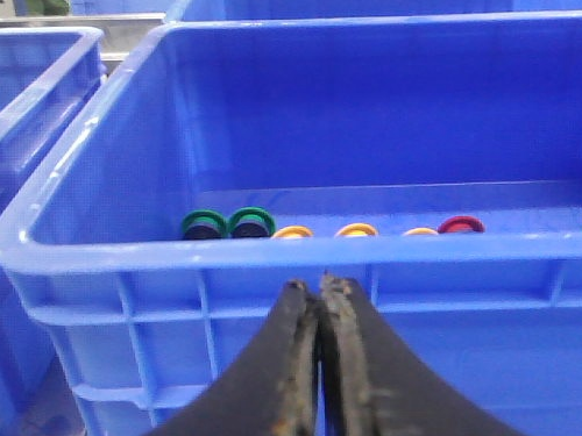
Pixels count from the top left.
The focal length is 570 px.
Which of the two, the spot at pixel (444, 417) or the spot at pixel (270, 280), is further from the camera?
the spot at pixel (270, 280)

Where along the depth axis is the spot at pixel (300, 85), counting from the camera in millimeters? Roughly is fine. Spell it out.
four hundred ninety-one millimetres

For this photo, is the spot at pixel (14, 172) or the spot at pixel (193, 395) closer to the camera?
the spot at pixel (193, 395)

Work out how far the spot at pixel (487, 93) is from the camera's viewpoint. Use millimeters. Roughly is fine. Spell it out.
four hundred ninety-three millimetres

